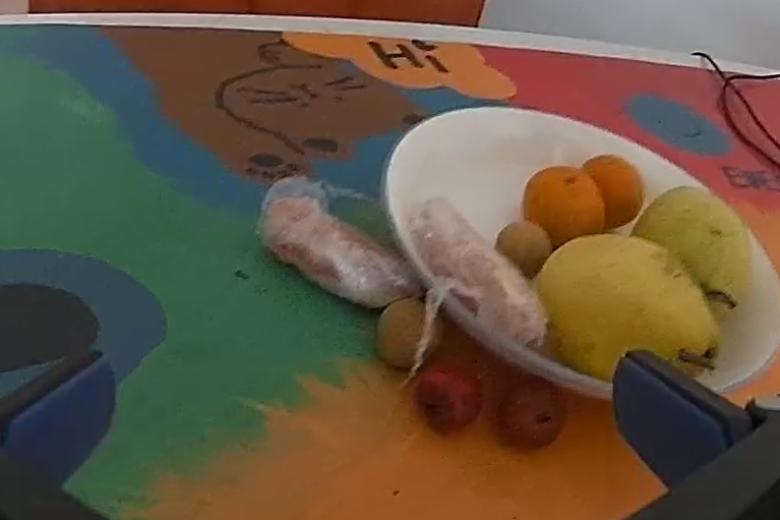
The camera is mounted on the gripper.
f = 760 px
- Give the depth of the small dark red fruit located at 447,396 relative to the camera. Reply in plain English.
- Maybe 26 centimeters.
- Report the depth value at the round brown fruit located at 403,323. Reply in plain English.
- Approximately 28 centimeters.
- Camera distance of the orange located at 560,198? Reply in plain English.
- Depth: 36 centimeters.
